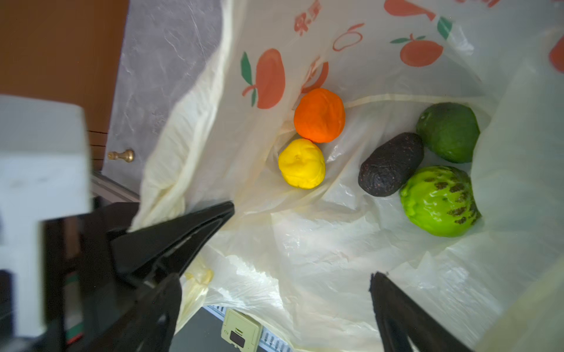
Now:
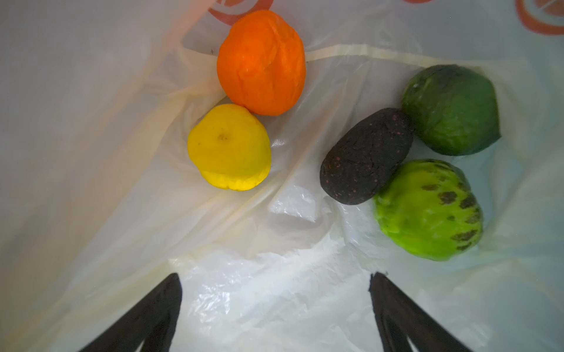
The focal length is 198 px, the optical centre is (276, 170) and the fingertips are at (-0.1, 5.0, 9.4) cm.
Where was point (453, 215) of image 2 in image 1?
[446, 197]
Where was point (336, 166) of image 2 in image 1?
[366, 169]
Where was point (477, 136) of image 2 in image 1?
[467, 148]
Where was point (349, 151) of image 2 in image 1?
[374, 160]
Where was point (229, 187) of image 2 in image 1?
[299, 186]
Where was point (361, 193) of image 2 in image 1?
[384, 186]
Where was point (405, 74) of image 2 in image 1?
[420, 108]
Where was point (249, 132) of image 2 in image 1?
[312, 154]
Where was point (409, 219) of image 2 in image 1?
[418, 202]
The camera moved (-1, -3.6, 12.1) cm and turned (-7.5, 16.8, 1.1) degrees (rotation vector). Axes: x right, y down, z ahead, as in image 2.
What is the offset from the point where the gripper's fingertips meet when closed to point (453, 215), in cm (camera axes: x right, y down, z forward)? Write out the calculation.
In image 1: (446, 197)
Lens distortion: small
Corrected for the turn = (446, 197) rotated by (7.5, -16.8, -1.1) degrees = (363, 166)
Disparity in x = 363 - 453 = -90 px
Pixels from centre = 363 - 276 = 87 px
Depth = (focal length × move right - pixels from centre × move ahead) / disparity = (198 × (-1) - 87 × 12.1) / (-90) = (-198 - 1052.7) / (-90) = -1250.7 / (-90) = 13.9 cm
Right of the camera ≈ 12.5 cm
Down from the camera ≈ 3.0 cm
From the fingertips = (right, down, depth) - fingertips = (12.5, 3.0, 13.9) - (-0.1, 5.0, 9.4) = (12.6, -2.0, 4.5) cm
Is that point where the fingertips would close? no
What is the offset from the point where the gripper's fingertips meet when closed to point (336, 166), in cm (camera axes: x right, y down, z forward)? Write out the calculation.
In image 1: (366, 169)
Lens distortion: small
Corrected for the turn = (366, 169) rotated by (7.5, -16.8, -1.1) degrees = (303, 143)
Disparity in x = 303 - 336 = -33 px
Pixels from centre = 303 - 276 = 27 px
Depth = (focal length × move right - pixels from centre × move ahead) / disparity = (198 × (-1) - 27 × 12.1) / (-33) = (-198 - 326.7) / (-33) = -524.7 / (-33) = 15.9 cm
Right of the camera = (x - centre x) × depth / focal length = (336 - 276) × 15.9 / 198 = 4.8 cm
Down from the camera = (y - centre y) × depth / focal length = (166 - 170) × 15.9 / 198 = -0.3 cm
From the fingertips = (right, down, depth) - fingertips = (4.8, -0.3, 15.9) - (-0.1, 5.0, 9.4) = (4.9, -5.3, 6.5) cm
Is that point where the fingertips would close? no
